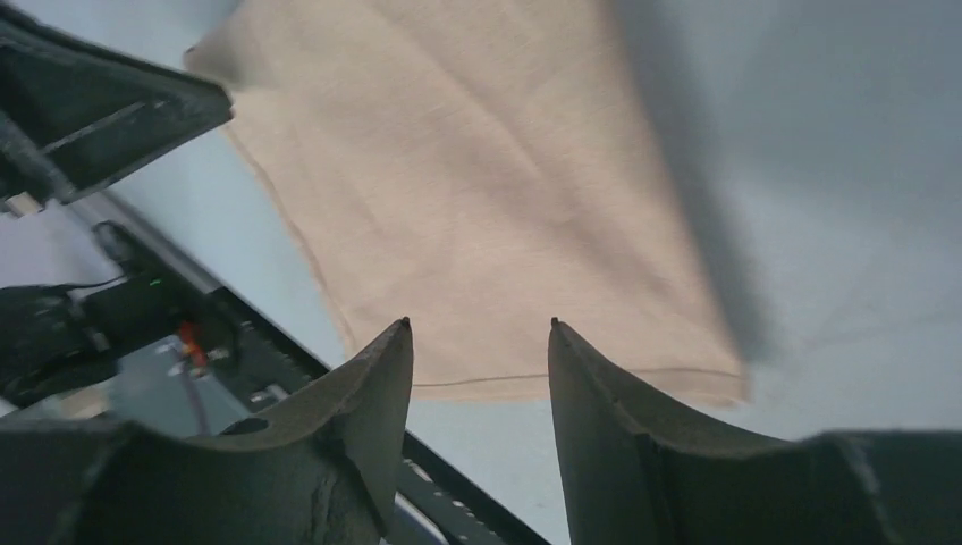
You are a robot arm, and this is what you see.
depth at the cloth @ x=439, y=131 - 23.4 cm.
left/right shift for the cloth - 2.0 cm left.
